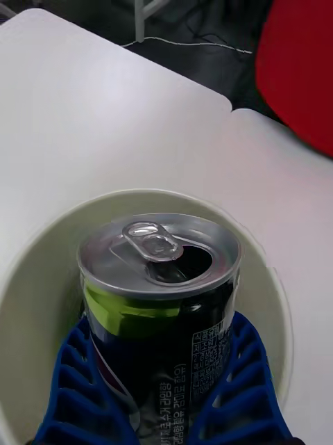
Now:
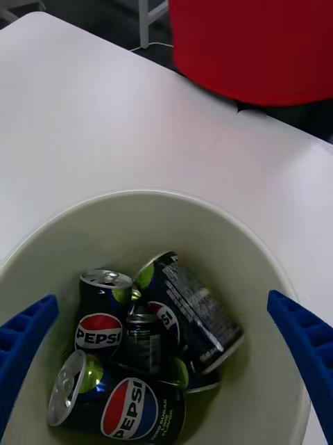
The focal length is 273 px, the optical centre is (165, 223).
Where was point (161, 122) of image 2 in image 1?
[159, 121]
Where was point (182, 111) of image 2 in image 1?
[179, 110]
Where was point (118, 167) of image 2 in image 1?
[118, 165]
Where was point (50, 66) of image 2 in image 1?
[49, 64]
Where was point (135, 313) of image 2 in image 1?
moved
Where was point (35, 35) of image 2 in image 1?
[34, 33]
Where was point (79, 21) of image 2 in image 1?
[74, 14]
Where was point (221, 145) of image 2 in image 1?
[216, 144]
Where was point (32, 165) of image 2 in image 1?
[34, 162]
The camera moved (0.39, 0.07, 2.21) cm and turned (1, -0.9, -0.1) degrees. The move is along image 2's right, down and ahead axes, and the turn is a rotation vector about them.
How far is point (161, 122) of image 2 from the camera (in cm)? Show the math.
In image 1: (159, 121)
Lens distortion: small
Corrected for the turn = (159, 121) rotated by (-1, 0.9, 0.1) degrees = (163, 126)
Disparity in y = 126 - 122 = 4 px, too small to triangulate
Depth by eye ~ 54.1 cm
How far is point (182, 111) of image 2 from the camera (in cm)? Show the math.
In image 1: (179, 110)
Lens distortion: small
Corrected for the turn = (179, 110) rotated by (-1, 0.9, 0.1) degrees = (183, 115)
Disparity in y = 115 - 111 = 4 px, too small to triangulate
Depth by eye ~ 55.6 cm
